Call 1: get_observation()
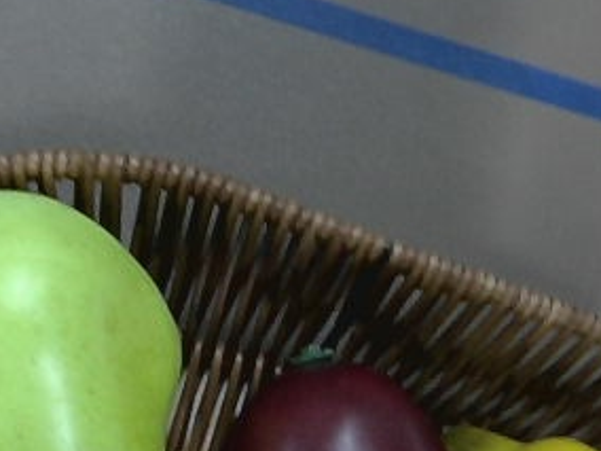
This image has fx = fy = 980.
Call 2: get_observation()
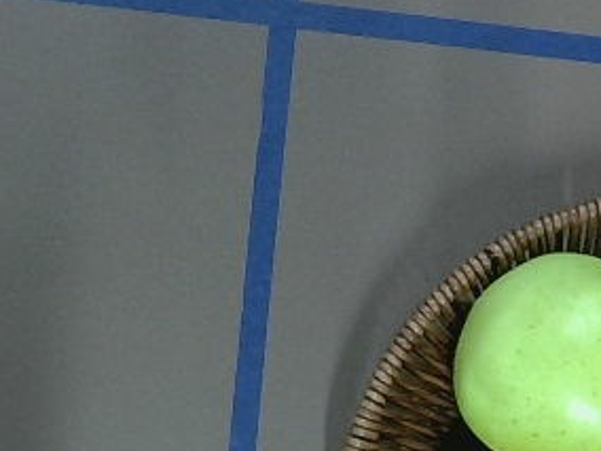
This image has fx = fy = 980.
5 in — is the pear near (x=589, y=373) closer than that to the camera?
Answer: No
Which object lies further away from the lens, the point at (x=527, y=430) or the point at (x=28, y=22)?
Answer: The point at (x=28, y=22) is more distant.
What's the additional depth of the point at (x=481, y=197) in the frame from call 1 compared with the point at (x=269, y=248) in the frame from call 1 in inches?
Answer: Around 2.1 in deeper.
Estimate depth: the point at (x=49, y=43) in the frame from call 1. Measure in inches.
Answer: The depth is 10.7 in.
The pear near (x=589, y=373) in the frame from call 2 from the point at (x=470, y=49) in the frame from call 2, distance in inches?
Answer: My estimate is 5.4 in.
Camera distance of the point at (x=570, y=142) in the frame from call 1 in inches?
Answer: Close to 11.9 in.
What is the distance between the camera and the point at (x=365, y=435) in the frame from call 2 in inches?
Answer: Approximately 12.8 in.
